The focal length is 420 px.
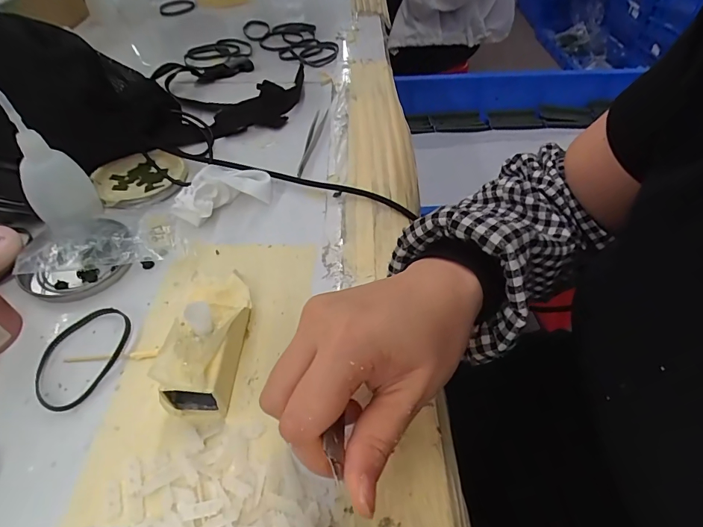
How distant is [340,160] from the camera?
1.372ft

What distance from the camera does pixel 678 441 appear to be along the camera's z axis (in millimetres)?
368

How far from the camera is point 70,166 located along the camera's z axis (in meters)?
0.33

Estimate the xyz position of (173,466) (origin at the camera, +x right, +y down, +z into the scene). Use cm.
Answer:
(-9.5, 10.9, 22.5)

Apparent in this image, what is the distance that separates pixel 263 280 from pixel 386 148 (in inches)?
7.84

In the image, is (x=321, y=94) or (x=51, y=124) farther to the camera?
(x=321, y=94)

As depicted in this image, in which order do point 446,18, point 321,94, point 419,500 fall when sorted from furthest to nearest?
1. point 446,18
2. point 321,94
3. point 419,500

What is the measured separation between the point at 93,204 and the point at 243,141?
0.515ft

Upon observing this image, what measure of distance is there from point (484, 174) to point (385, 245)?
17.32 inches

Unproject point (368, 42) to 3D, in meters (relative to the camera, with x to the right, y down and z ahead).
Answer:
(0.025, -0.328, 0.625)

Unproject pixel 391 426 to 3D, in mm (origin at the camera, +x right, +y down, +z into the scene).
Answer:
(17, 70, 181)

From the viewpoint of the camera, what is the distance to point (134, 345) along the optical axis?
0.28m

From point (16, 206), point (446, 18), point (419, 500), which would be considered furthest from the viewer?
point (446, 18)

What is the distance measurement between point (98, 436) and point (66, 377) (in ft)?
0.16

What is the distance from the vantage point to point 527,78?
31.16 inches

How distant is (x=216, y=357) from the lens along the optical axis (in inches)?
9.22

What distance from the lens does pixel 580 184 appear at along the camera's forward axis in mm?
313

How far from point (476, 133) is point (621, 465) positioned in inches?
21.72

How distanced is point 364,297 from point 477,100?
0.73 m

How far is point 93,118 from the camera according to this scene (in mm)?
362

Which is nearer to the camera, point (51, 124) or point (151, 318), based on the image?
point (151, 318)

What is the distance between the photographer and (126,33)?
0.75 m

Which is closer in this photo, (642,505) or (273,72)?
(642,505)
